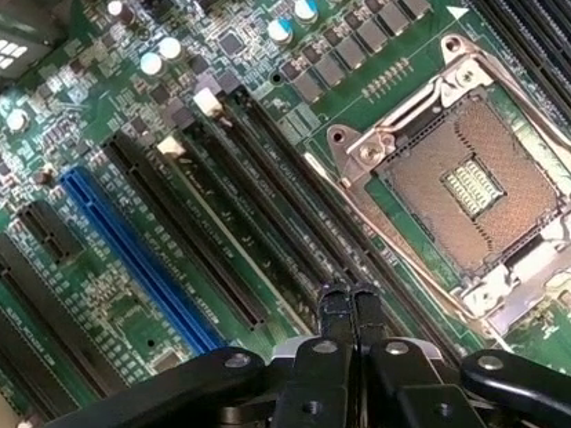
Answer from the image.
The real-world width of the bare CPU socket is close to 4.9 cm.
